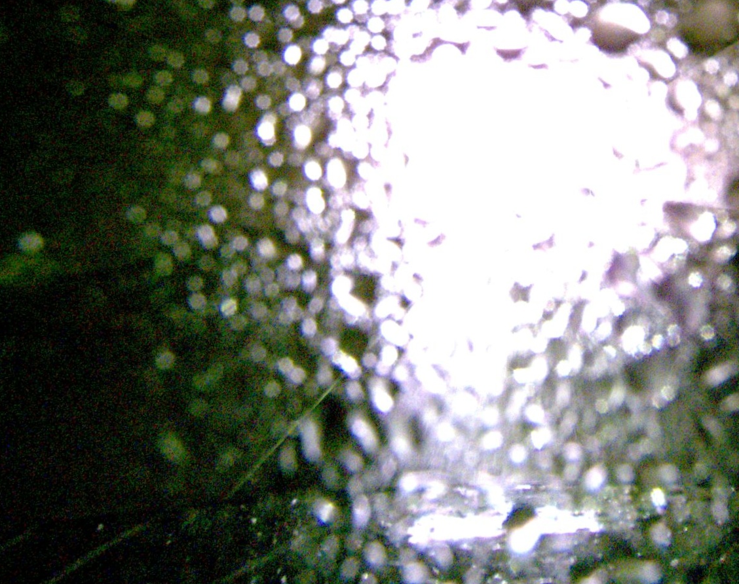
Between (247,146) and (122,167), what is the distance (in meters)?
4.18

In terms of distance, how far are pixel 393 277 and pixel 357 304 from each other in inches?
79.6

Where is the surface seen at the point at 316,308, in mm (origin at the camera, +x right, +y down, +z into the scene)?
(-590, 171, 7842)

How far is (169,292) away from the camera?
366 inches

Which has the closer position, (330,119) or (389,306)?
(389,306)

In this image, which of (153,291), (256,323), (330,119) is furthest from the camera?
(330,119)

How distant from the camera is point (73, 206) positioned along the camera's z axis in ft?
32.1

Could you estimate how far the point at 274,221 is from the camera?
53.0 ft

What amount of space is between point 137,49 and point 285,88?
19.4ft

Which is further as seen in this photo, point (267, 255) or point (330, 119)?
point (330, 119)

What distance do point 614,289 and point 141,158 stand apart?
8.05 metres

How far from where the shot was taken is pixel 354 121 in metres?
22.0

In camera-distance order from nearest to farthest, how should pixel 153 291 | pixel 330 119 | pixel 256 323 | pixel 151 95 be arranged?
pixel 256 323
pixel 153 291
pixel 151 95
pixel 330 119

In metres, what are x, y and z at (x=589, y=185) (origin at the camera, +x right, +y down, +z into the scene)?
(22.79, -10.76, 59.44)

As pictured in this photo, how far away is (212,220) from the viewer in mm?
13352

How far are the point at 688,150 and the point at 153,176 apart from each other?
23.2 m

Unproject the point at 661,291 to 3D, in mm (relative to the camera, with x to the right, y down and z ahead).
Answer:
(3944, 84, 7666)

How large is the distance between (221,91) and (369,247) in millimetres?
4473

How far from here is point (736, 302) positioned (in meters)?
6.82

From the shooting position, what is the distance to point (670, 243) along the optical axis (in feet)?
41.2

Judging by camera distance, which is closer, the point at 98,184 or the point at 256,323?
the point at 256,323

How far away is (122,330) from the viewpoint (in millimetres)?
7214

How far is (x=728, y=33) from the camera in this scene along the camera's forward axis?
17766 mm
